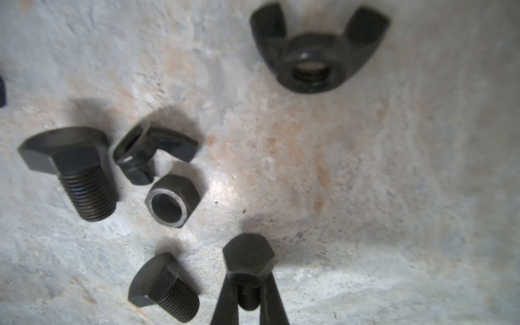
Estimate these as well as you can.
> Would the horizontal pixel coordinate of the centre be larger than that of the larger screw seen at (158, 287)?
Yes.
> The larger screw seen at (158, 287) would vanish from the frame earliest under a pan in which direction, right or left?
Right.
